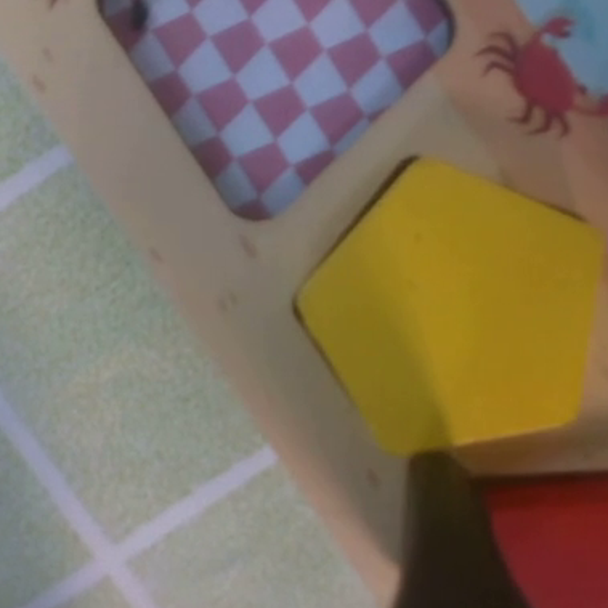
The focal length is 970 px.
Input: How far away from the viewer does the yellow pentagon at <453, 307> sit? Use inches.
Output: 4.8
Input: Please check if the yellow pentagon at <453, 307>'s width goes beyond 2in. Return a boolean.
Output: false
